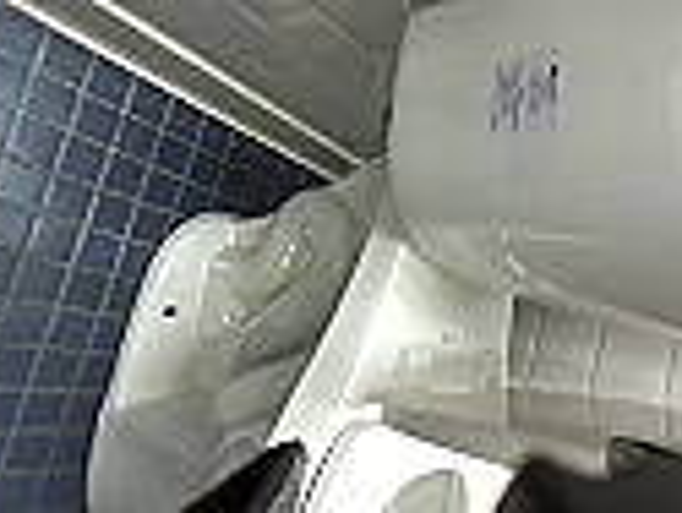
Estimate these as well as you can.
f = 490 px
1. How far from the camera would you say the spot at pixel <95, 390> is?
0.642 m
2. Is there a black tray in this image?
No
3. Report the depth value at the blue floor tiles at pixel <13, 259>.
0.567 m
